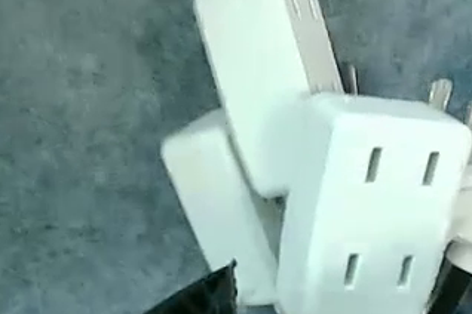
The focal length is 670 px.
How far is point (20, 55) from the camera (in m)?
0.214
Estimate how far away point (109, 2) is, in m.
0.200
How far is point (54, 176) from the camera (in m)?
0.222
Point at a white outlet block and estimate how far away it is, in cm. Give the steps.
Position in the image: (380, 165)
Edge pixels: (287, 208), (445, 246)
Apparent size = √((445 - 287)² + (246 - 208)²) = 163 px
Physical size ≈ 3.3 cm
Depth = focal length · physical size / apparent size = 670 · 3.3 / 163 = 13.6 cm
